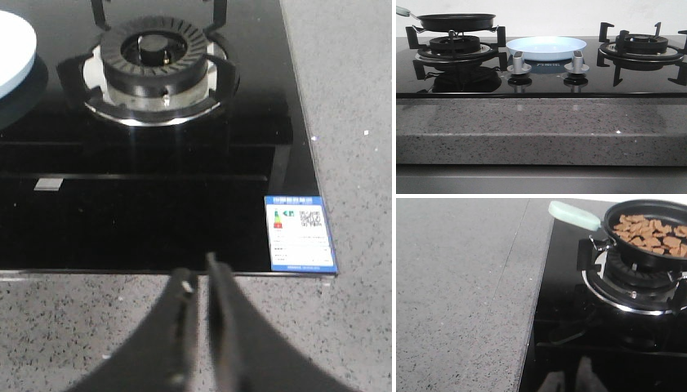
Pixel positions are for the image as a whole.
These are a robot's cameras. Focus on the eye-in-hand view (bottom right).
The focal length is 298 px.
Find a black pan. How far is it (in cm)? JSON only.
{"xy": [666, 229], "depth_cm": 42.7}
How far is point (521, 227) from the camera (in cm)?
55.5
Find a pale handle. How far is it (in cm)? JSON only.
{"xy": [574, 214], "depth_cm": 34.5}
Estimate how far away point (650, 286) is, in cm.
40.5
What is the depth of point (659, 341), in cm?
36.7
